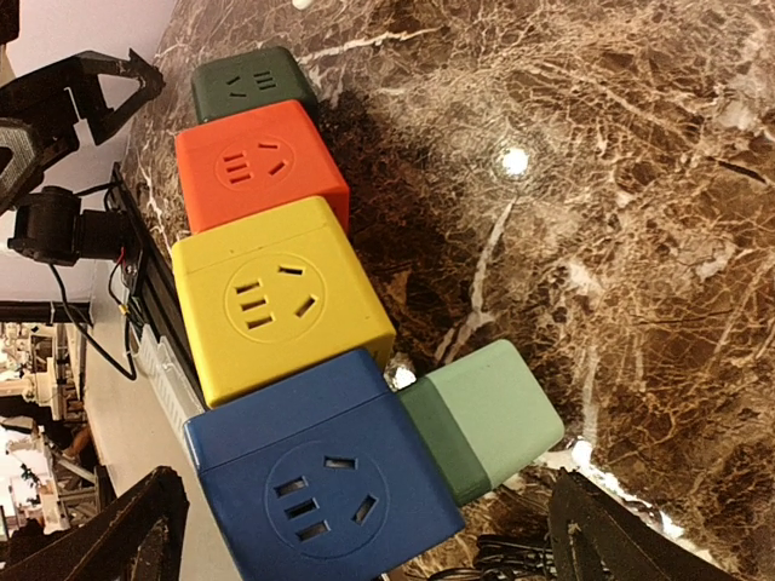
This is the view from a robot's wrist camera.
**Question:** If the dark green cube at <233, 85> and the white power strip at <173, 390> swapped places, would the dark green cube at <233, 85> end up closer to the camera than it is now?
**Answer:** no

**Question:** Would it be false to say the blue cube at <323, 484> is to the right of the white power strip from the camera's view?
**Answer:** no

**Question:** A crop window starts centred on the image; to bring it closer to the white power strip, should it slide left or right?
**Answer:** left

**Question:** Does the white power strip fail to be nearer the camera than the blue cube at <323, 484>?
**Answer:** yes

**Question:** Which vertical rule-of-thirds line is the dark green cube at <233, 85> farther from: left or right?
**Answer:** right

